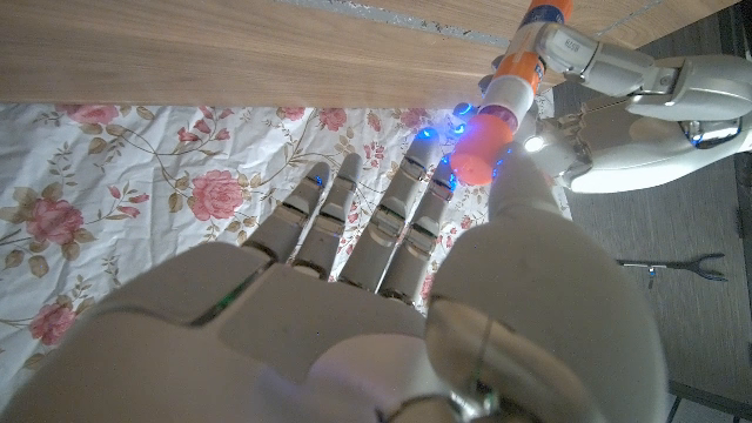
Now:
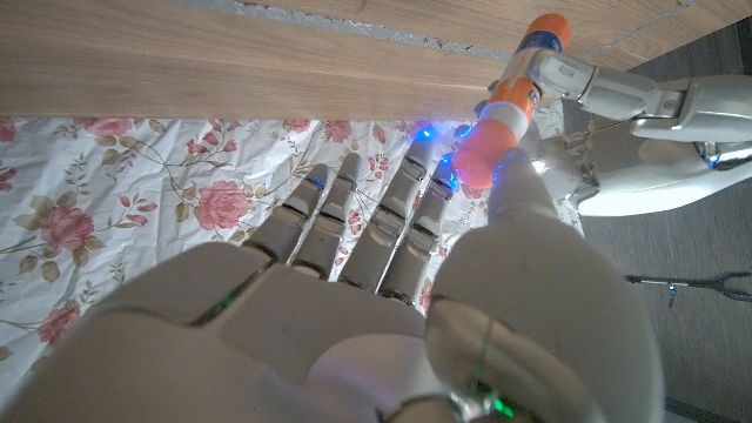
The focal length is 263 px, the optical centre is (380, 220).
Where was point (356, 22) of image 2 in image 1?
[356, 4]
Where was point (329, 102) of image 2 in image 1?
[324, 89]
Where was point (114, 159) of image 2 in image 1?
[101, 148]
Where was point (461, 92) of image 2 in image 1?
[457, 78]
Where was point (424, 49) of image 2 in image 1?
[423, 34]
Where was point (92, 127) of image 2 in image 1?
[75, 114]
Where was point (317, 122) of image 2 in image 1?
[312, 110]
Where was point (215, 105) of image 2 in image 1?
[207, 91]
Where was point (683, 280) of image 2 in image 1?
[662, 262]
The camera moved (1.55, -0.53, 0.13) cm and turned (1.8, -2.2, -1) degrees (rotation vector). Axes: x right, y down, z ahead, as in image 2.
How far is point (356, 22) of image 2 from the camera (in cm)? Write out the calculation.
Same point in image 1: (356, 4)
Lens distortion: small, but non-square pixels can throw off triangulation
Depth by eye ≈ 30.2 cm
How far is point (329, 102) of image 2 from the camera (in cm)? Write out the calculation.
Same point in image 1: (324, 89)
Lens distortion: small, but non-square pixels can throw off triangulation
Depth by eye ≈ 48.4 cm
